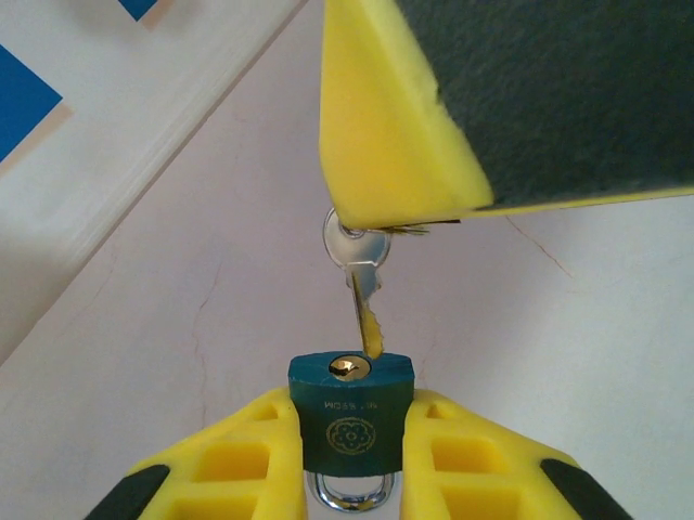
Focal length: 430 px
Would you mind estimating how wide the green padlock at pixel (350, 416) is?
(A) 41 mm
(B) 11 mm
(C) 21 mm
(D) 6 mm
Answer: C
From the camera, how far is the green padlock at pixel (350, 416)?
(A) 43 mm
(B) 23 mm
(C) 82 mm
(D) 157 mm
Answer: C
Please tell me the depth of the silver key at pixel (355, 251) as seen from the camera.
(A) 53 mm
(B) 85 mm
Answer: B
